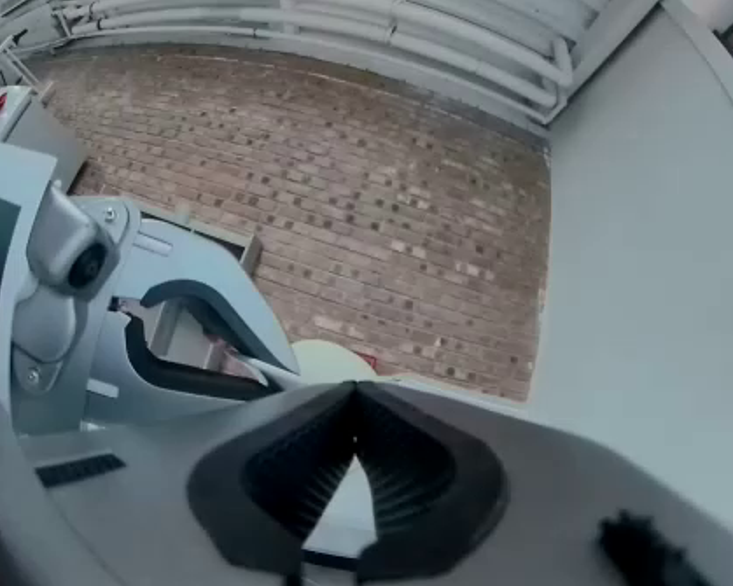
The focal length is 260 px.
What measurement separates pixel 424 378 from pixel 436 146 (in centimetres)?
113.6

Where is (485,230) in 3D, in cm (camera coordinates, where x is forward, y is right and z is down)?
(120.2, 58.2, -29.4)

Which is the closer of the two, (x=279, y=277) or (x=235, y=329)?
(x=235, y=329)

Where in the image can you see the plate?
(322, 364)

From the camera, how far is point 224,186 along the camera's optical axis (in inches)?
42.46

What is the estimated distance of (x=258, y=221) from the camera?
108.1 centimetres

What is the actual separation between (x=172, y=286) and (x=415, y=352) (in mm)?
1063

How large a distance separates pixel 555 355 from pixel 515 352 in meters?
0.181

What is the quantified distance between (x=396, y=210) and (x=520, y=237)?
663mm

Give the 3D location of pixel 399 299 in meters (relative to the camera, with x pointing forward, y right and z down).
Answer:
(1.115, 0.140, 0.031)

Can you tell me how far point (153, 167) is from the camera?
1.045 m

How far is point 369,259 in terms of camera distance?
1118 millimetres

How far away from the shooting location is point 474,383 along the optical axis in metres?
1.118

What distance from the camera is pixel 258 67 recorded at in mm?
1175

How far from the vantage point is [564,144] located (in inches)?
47.83

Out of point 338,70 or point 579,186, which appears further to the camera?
point 338,70

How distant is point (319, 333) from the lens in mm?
1065

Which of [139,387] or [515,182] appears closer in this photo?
[139,387]
